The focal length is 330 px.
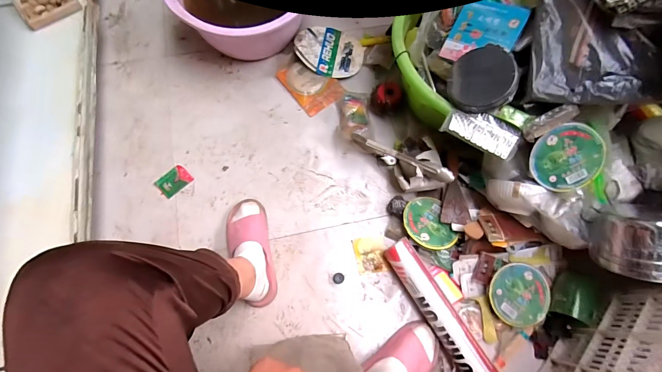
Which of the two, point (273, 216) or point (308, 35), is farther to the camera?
point (308, 35)

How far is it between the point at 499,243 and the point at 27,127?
1124mm

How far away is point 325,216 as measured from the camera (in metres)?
0.828

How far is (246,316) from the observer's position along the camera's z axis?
74.3 cm

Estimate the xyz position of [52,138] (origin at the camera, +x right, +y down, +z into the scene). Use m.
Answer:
(-0.665, -0.113, 0.781)

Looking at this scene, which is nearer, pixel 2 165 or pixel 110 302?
pixel 110 302

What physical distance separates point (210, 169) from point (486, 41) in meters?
0.717

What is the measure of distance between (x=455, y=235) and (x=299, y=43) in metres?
0.675

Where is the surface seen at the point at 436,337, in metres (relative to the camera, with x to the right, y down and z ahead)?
(0.231, 0.333, 0.718)

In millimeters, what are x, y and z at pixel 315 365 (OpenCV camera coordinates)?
(-27, 307, 559)

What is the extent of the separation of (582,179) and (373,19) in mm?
730

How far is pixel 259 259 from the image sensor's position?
727mm

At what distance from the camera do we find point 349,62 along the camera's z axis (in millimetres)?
957

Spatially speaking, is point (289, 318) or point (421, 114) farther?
point (421, 114)

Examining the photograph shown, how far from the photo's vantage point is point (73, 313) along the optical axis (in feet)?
0.995

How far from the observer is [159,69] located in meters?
0.968

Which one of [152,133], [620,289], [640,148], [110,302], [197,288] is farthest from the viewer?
[152,133]

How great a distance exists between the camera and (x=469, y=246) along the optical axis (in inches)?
30.62

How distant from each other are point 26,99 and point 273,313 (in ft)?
2.564

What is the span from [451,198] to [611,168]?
1.020 ft

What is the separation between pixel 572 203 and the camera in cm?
67.1

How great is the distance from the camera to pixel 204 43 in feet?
3.267

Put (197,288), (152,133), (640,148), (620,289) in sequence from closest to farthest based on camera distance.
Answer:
(197,288) < (640,148) < (620,289) < (152,133)
